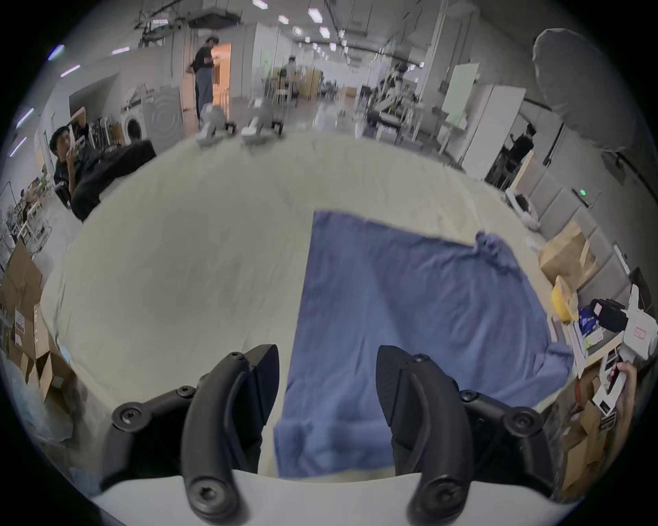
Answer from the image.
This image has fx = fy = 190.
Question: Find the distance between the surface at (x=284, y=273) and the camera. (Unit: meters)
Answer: 0.284 meters

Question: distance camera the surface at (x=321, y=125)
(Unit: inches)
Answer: 116.1 inches

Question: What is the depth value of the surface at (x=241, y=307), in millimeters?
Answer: 241 millimeters

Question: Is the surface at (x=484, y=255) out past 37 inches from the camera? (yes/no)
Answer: No

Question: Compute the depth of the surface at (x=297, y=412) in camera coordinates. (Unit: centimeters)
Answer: 17.3 centimeters

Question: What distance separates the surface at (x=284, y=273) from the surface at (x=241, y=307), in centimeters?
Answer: 7.9 centimeters

